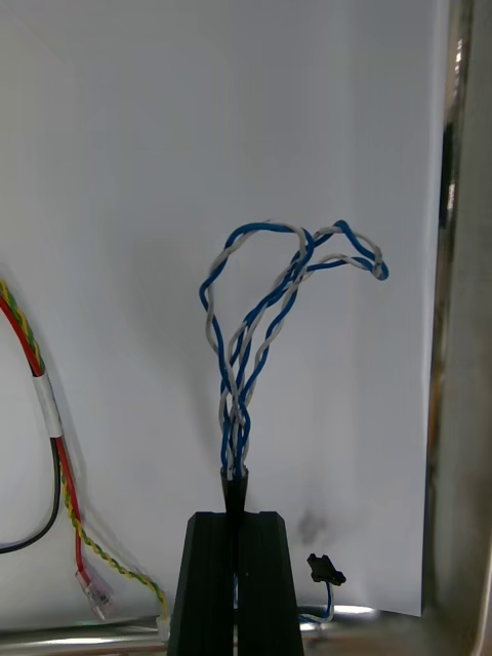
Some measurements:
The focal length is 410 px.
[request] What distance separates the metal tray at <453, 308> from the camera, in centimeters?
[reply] 12.6 cm
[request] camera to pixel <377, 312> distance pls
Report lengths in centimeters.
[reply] 13.0 cm
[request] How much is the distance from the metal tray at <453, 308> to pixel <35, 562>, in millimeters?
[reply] 185 mm
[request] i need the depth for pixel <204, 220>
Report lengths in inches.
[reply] 4.7 in
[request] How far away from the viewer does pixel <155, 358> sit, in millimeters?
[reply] 134 mm
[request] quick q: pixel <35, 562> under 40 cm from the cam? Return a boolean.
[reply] true
